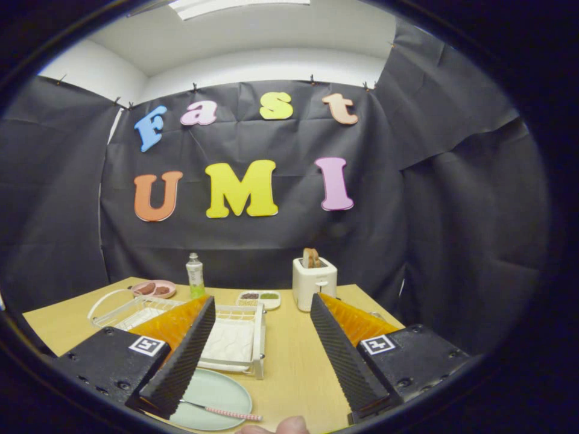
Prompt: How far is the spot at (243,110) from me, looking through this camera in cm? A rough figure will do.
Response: 95

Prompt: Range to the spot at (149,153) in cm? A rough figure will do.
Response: 85

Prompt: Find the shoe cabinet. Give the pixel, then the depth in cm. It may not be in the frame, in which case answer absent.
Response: absent

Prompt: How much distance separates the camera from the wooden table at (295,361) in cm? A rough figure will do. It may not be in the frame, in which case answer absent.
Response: 29

